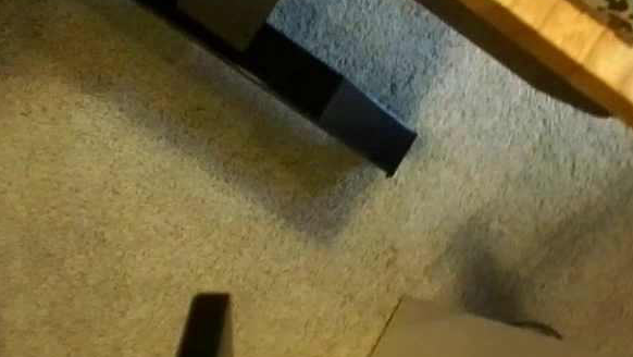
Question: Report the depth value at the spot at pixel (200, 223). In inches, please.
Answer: 45.3 in

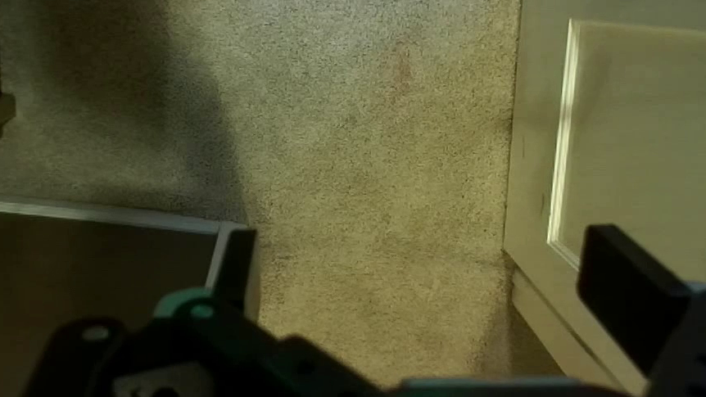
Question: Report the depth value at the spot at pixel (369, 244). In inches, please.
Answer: 53.0 in

